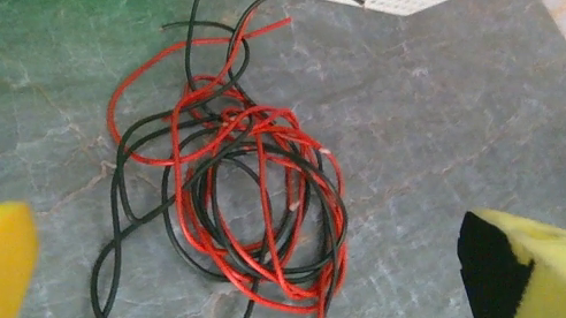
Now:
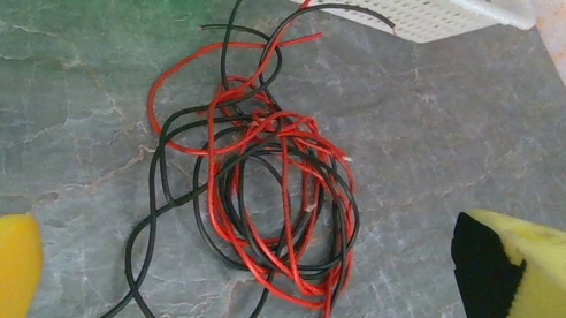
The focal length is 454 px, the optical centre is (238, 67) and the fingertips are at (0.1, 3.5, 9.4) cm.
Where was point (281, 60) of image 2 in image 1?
[248, 52]
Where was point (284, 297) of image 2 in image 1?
[272, 306]
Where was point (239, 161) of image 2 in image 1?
[211, 166]
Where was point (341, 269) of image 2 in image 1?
[333, 267]
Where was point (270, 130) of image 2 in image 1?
[242, 129]
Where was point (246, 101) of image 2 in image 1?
[216, 100]
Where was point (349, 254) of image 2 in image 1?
[341, 250]
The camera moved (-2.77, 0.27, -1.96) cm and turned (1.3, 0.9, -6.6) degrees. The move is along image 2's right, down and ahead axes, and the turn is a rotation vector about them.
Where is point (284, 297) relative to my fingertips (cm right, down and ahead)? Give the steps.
Match in image 1: (272, 306)
Lens distortion: small
With the camera's turn undone = (272, 306) rotated by (-1.3, -0.9, 6.6) degrees = (237, 321)
Shift in x = 237 - 284 = -47 px
Pixels from centre = 237 - 238 = -1 px
Depth = (focal length × move right - pixels from centre × move ahead) / shift = (454 × (-2.77) - (-1) × (-1.96)) / (-47) = (-1257.58 - 1.96) / (-47) = -1259.54 / (-47) = 26.8 cm
Right of the camera = (x - centre x) × depth / focal length = (284 - 238) × 26.8 / 454 = 2.7 cm
Down from the camera = (y - centre y) × depth / focal length = (297 - 67) × 26.8 / 454 = 13.6 cm
Offset = (right, down, depth) - fingertips = (2.7, 13.6, 26.8) - (0.1, 3.5, 9.4) = (2.6, 10.1, 17.4) cm
Would the fingertips close on that exact spot? no
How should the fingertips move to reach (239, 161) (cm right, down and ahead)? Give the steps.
Match in image 1: (211, 166)
Lens distortion: small
With the camera's turn undone = (211, 166) rotated by (-1.3, -0.9, 6.6) degrees = (192, 173)
Shift in x = 192 - 239 = -47 px
Pixels from centre = 192 - 238 = -46 px
Depth = (focal length × move right - pixels from centre × move ahead) / shift = (454 × (-2.77) - (-46) × (-1.96)) / (-47) = (-1257.58 - 90.16) / (-47) = -1347.74 / (-47) = 28.7 cm
Right of the camera = (x - centre x) × depth / focal length = (239 - 238) × 28.7 / 454 = 0.1 cm
Down from the camera = (y - centre y) × depth / focal length = (161 - 67) × 28.7 / 454 = 5.9 cm
Offset = (right, down, depth) - fingertips = (0.1, 5.9, 28.7) - (0.1, 3.5, 9.4) = (0.0, 2.4, 19.3) cm
Would the fingertips close on that exact spot? no
